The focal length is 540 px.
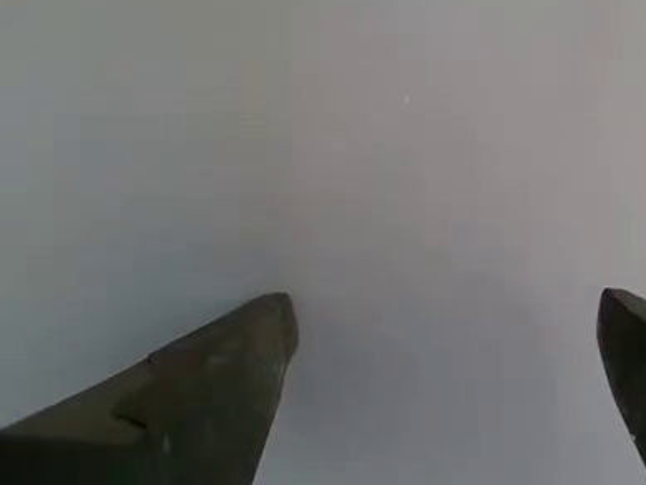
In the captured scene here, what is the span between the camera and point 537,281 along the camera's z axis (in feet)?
0.388

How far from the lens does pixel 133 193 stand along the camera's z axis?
0.344 feet

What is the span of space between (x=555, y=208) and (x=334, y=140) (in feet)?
0.173

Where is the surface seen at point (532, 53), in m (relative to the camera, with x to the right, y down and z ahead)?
(0.047, -0.042, 0.116)

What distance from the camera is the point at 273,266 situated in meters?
0.109

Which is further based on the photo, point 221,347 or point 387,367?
point 387,367

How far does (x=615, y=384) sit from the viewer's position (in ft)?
0.327

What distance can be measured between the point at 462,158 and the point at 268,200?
4.2 centimetres

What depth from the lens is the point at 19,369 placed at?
103mm

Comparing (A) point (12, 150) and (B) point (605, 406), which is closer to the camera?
(A) point (12, 150)

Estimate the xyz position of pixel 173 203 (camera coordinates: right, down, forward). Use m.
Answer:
(-0.027, -0.007, 0.106)

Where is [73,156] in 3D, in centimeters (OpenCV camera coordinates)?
(-4.4, -1.5, 10.3)

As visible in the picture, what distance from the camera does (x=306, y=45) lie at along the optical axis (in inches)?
4.27

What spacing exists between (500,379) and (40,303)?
0.302 ft

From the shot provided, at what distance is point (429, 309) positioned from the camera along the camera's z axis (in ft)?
0.376

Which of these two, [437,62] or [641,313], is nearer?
[641,313]

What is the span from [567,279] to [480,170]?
33mm

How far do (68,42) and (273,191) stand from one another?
0.044m

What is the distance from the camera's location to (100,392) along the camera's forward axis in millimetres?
73

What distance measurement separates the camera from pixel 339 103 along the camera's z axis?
11.0 centimetres
